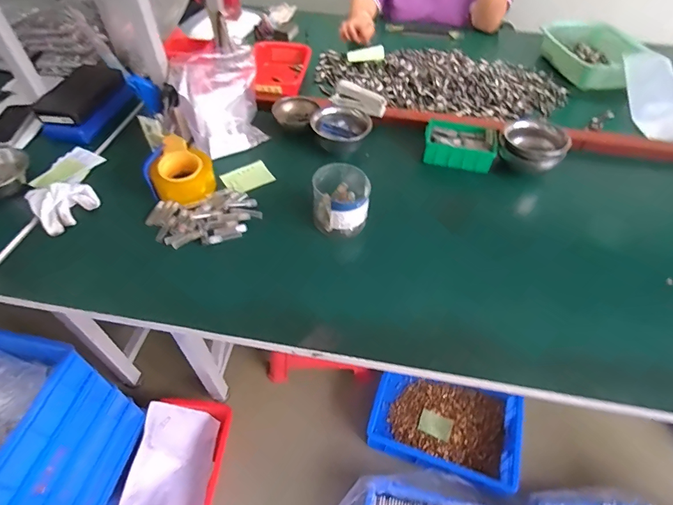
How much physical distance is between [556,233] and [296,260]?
691 mm

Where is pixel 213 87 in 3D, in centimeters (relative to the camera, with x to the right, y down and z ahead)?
(-24.9, -33.2, 81.1)

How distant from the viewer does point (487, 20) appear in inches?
45.09

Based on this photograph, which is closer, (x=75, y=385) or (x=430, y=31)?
(x=75, y=385)

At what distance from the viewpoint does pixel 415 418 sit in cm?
116.0

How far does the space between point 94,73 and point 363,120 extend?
63.2 cm

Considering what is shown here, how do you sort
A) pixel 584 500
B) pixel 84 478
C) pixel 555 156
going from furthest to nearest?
pixel 584 500 → pixel 84 478 → pixel 555 156

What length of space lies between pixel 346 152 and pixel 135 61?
58.9cm

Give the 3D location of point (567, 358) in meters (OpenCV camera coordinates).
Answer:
(0.554, 0.255, 0.961)

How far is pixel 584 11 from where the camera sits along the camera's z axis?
144.0 centimetres

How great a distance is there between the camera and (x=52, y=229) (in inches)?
27.13

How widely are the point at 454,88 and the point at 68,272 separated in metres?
0.937

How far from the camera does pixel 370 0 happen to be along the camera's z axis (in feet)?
3.864

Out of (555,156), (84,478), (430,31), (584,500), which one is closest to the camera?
(555,156)

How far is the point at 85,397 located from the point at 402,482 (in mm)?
775

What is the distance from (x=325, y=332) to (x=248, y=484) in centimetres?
44.7

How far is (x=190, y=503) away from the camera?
3.286ft

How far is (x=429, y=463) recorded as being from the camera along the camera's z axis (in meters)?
1.074

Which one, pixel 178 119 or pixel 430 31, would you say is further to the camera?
pixel 430 31

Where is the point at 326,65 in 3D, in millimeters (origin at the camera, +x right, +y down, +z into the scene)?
(-26, -501, 1077)

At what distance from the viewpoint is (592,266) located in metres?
0.981

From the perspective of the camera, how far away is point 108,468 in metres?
0.950

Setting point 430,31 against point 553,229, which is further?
point 430,31
